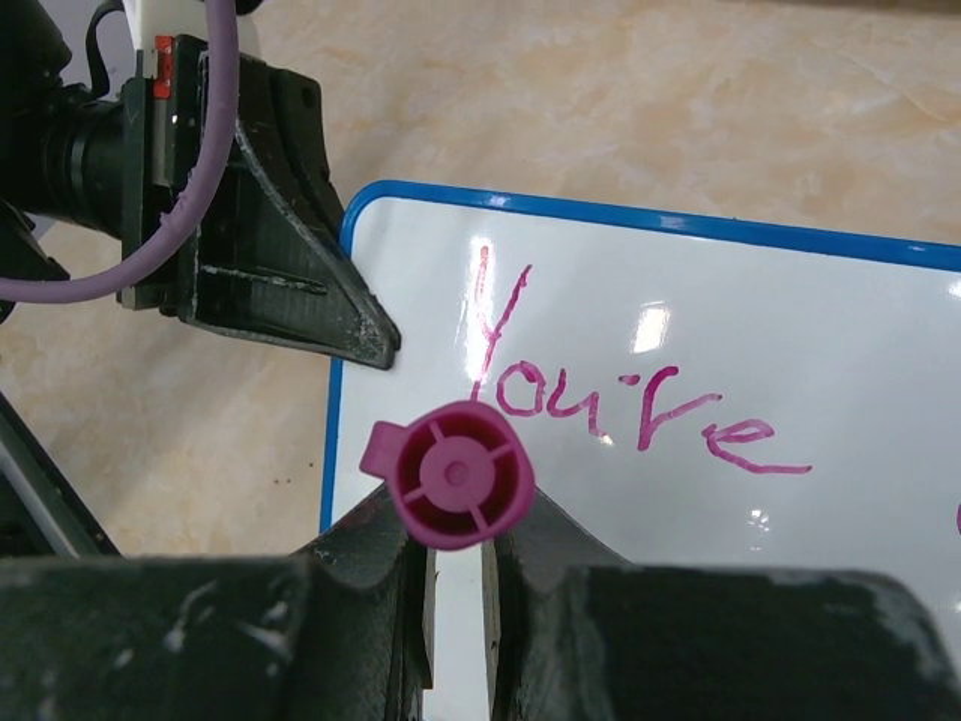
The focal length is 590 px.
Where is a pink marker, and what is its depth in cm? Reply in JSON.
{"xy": [455, 469], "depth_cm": 7.5}
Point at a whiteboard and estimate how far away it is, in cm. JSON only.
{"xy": [729, 391], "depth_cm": 16.0}
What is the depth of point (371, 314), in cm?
21.1
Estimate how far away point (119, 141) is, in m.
0.220
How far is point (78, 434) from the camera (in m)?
0.401
